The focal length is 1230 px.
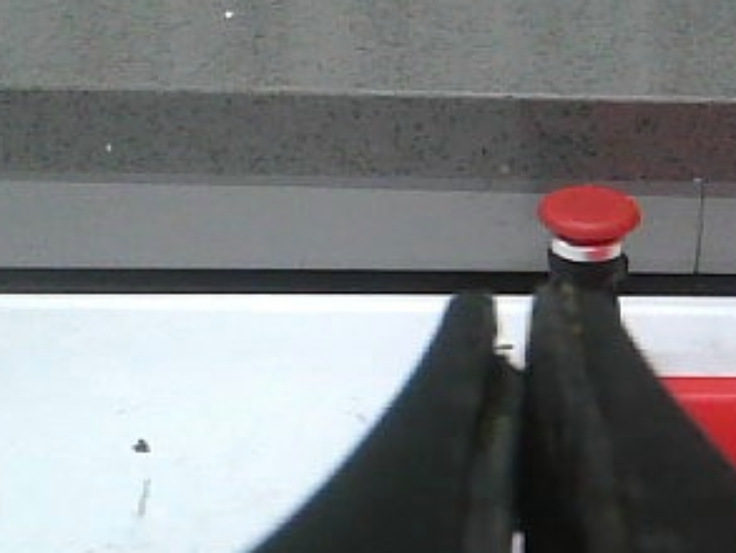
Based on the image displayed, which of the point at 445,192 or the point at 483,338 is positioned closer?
the point at 483,338

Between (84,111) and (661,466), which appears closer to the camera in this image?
(661,466)

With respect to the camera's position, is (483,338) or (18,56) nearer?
(483,338)

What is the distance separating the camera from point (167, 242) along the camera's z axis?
1.866 ft

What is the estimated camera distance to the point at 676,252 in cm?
55.5

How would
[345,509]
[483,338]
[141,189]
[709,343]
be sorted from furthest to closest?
[141,189], [709,343], [483,338], [345,509]

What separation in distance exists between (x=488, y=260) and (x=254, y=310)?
105 mm

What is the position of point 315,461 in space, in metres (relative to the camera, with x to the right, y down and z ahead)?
(-0.017, 0.064, 0.455)

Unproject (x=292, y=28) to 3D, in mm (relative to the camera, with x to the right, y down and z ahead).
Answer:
(-37, -120, 600)

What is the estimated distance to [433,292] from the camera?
0.569 metres

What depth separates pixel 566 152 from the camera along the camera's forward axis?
0.522 m

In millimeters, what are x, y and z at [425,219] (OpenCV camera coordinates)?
(25, -25, 552)

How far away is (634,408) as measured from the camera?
0.312 feet

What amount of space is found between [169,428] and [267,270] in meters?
0.126

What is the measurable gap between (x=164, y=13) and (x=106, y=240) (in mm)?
129

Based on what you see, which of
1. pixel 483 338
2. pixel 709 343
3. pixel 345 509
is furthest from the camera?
pixel 709 343

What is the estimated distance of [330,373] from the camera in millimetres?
507

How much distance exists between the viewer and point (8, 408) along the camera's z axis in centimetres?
49.3

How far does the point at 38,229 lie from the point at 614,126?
0.256 meters

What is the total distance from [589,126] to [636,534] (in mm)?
452

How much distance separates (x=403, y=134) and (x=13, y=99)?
6.34 inches

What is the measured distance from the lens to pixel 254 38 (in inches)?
23.12

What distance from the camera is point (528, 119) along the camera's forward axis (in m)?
0.516
